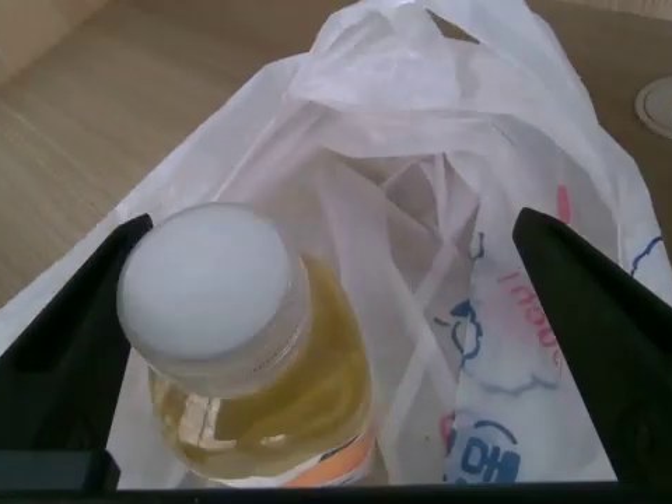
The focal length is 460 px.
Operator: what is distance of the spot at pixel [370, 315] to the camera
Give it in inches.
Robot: 10 in.
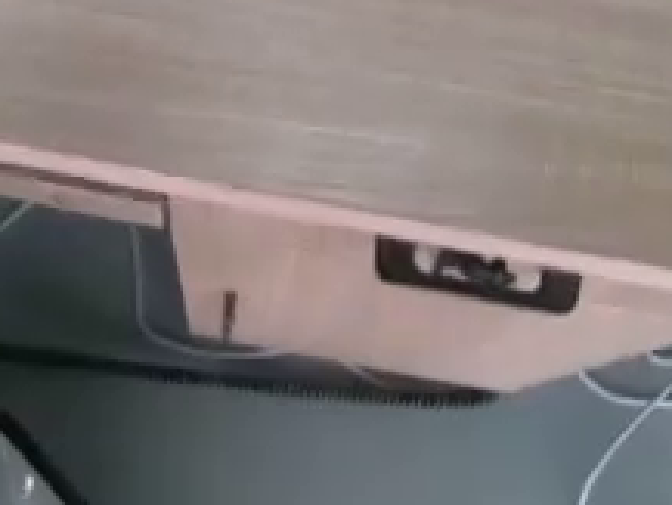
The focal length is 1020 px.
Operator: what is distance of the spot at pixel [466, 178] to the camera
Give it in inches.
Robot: 18 in.
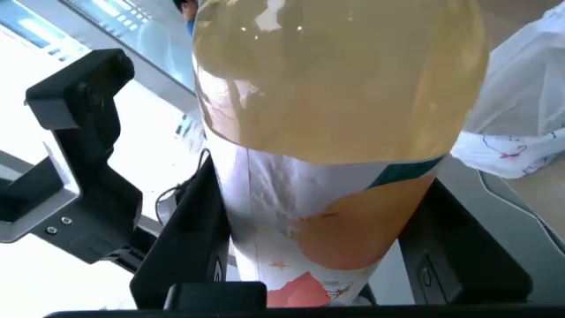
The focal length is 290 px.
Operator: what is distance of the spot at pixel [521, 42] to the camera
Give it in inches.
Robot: 23 in.
